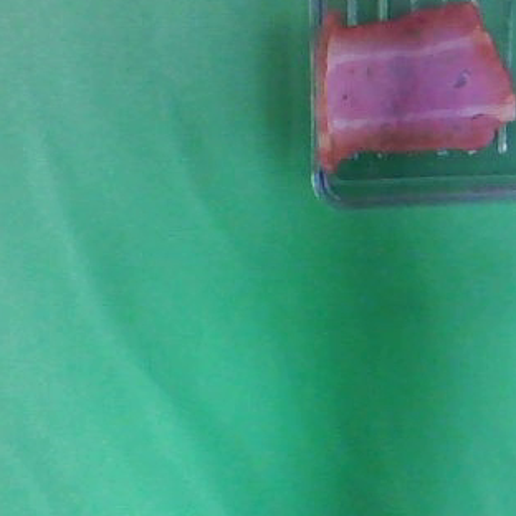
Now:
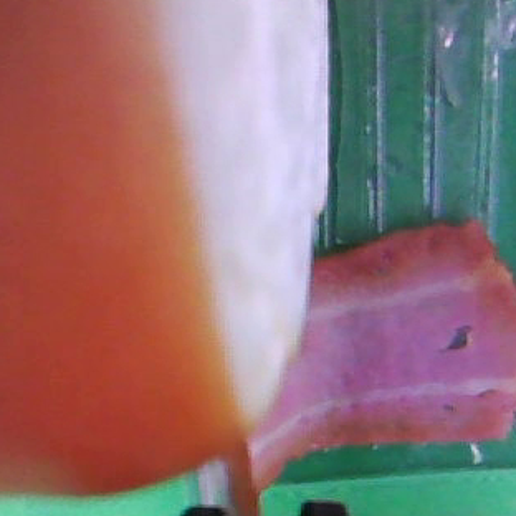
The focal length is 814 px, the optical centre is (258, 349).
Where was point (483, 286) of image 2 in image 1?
[475, 44]
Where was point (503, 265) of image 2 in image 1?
[487, 33]
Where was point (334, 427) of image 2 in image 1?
[385, 137]
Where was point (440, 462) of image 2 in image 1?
[449, 172]
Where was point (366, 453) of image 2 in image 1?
[403, 162]
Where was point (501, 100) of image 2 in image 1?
out of view
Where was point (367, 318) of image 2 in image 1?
[407, 61]
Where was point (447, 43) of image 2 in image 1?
out of view
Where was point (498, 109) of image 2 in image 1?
out of view
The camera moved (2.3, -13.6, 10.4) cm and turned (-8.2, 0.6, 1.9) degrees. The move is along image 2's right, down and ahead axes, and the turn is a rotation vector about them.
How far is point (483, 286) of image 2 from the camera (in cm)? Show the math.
Same point in image 1: (475, 44)
Lens distortion: small
With the camera's turn undone = (475, 44) rotated by (8.2, -0.6, -1.9) degrees = (468, -104)
Shift in y = -104 - 286 = -390 px
Pixels from centre = -104 - 349 = -453 px
Depth = (focal length × move down - pixels from centre × move ahead) / shift = (814 × (-13.6) - (-453) × 10.4) / (-390) = (-11070.4 - (-4711.2)) / (-390) = -6359.2 / (-390) = 16.3 cm
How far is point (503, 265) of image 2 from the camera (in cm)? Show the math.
Same point in image 1: (487, 33)
Lens distortion: small
With the camera's turn undone = (487, 33) rotated by (8.2, -0.6, -1.9) degrees = (480, -117)
Shift in y = -117 - 265 = -382 px
Pixels from centre = -117 - 349 = -466 px
Depth = (focal length × move down - pixels from centre × move ahead) / shift = (814 × (-13.6) - (-466) × 10.4) / (-382) = (-11070.4 - (-4846.4)) / (-382) = -6224 / (-382) = 16.3 cm
